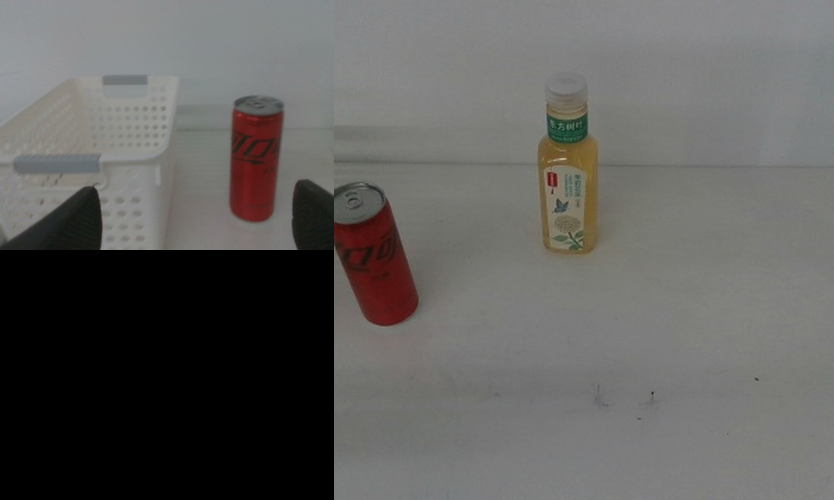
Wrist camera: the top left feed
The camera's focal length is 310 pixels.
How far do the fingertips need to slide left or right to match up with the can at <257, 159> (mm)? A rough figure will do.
71mm to the right.
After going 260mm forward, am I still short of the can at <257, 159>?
No.
